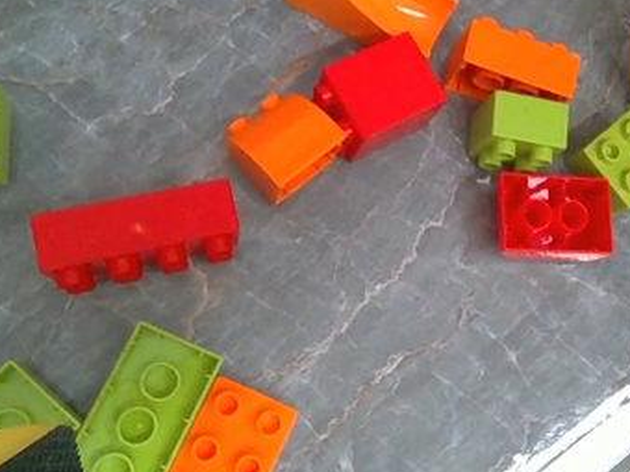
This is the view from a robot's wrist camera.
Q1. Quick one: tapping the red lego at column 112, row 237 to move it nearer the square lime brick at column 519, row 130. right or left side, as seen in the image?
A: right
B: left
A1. B: left

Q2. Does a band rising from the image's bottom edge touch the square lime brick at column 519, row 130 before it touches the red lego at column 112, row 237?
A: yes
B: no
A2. B: no

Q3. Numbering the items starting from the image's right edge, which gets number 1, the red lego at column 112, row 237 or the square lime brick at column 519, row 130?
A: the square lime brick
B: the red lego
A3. A: the square lime brick

